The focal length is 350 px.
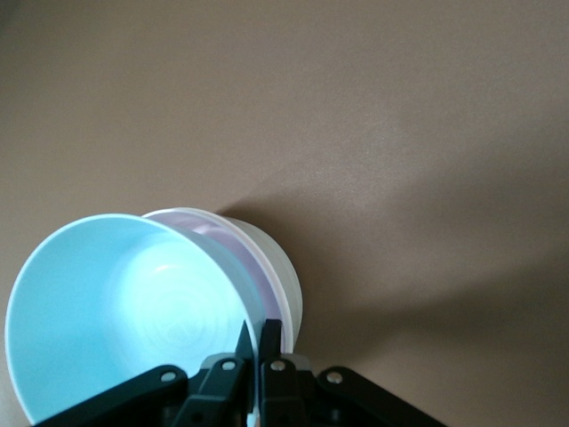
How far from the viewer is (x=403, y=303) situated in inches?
7.36

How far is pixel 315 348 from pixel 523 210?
5.32 inches

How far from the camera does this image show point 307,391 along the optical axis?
0.106m

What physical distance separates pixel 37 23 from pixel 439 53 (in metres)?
0.312

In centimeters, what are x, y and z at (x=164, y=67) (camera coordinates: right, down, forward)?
(-8.5, -10.2, 23.6)

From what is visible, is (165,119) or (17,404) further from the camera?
(17,404)

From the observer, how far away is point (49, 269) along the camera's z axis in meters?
0.155

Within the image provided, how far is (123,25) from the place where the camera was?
0.247 meters

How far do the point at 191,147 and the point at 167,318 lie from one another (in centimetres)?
11.2

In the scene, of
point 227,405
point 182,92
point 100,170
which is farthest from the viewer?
point 100,170

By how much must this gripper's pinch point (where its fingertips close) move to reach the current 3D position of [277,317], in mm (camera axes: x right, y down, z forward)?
(7, -11, 0)

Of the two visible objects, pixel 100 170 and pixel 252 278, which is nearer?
pixel 252 278

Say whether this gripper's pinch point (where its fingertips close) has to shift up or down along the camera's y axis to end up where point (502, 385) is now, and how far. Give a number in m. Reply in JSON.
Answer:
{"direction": "down", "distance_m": 0.026}

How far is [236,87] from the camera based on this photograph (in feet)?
0.707

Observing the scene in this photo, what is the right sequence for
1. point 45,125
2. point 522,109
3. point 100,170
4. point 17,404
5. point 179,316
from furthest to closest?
point 17,404 > point 45,125 > point 100,170 > point 179,316 > point 522,109

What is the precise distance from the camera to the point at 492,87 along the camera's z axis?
163mm

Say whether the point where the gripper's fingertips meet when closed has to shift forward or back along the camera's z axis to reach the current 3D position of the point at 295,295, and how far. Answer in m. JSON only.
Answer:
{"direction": "forward", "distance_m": 0.025}

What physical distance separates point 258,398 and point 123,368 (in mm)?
112

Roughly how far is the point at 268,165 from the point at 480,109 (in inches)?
4.58

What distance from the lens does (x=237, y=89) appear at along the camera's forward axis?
0.706 ft

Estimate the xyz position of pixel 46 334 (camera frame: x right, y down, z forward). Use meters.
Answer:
(-0.114, 0.057, 0.162)

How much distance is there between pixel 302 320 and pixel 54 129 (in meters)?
0.255

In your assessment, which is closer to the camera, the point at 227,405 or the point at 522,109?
the point at 227,405

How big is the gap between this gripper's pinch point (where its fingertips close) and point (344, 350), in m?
0.062

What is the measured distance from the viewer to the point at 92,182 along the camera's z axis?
0.891 feet

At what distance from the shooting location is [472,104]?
16.6 cm

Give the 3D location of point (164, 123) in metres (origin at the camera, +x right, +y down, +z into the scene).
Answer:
(-0.085, -0.064, 0.239)
